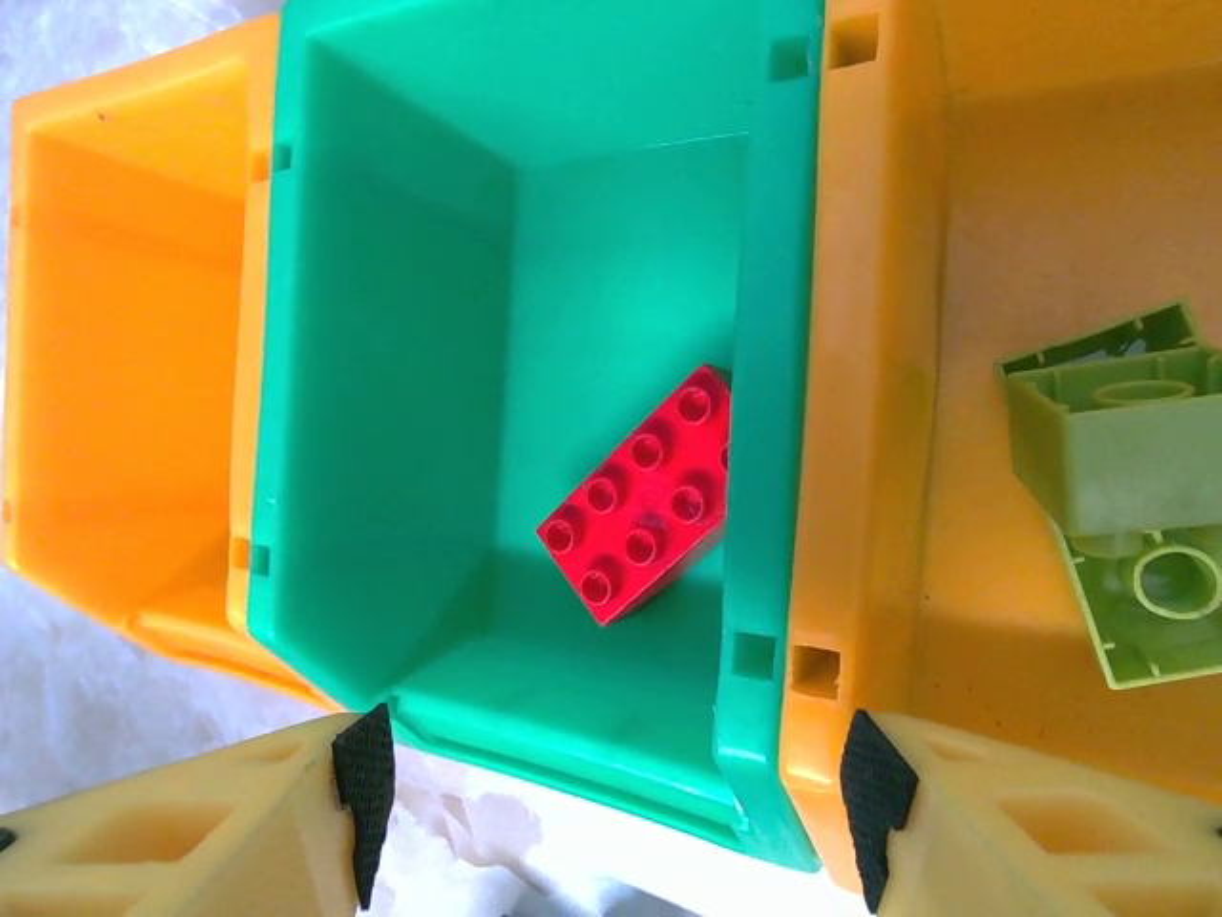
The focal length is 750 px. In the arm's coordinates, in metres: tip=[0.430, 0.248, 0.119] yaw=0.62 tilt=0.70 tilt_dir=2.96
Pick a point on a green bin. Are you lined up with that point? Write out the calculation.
Green bin: pixel (400, 383)
Spot straight below the gripper: (704, 698)
Error right in the picture ≈ -0.095 m
Error up in the picture ≈ 0.060 m
Picture right, in the arm's axes = (cos(yaw), sin(yaw)) = (cos(0.62), sin(0.62)) = (0.814, 0.581)
Picture up, in the arm's axes = (-sin(yaw), cos(yaw)) = (-0.581, 0.814)
Move = error right · picture right + error up · picture up = -0.095 · (0.814, 0.581) + 0.060 · (-0.581, 0.814) = (-0.112, -0.006) m
New position = tip + move = (0.430, 0.248) + (-0.112, -0.006) = (0.318, 0.242) m
Length of the move = √((-0.112)² + (-0.006)²) = 0.112 m
Lined up (within 0.02 m)? 0.112 ≥ 0.02, so no
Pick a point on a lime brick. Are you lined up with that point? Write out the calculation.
Lime brick: pixel (1129, 499)
Spot straight below the gripper: (704, 698)
Error right in the picture ≈ 0.058 m
Error up in the picture ≈ 0.031 m
Picture right, in the arm's axes = (cos(yaw), sin(yaw)) = (cos(0.62), sin(0.62)) = (0.814, 0.581)
Picture up, in the arm's axes = (-sin(yaw), cos(yaw)) = (-0.581, 0.814)
Move = error right · picture right + error up · picture up = 0.058 · (0.814, 0.581) + 0.031 · (-0.581, 0.814) = (0.029, 0.059) m
New position = tip + move = (0.430, 0.248) + (0.029, 0.059) = (0.459, 0.307) m
Length of the move = √(0.029² + 0.059²) = 0.066 m
Lined up (within 0.02 m)? 0.066 ≥ 0.02, so no
